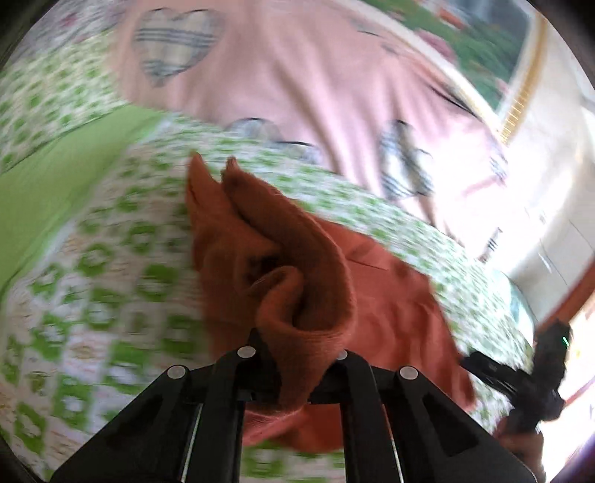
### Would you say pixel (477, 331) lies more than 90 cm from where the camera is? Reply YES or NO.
NO

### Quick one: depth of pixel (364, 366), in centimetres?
6.7 cm

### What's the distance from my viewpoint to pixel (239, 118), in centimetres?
40.9 cm

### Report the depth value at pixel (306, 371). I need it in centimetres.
6.6 cm

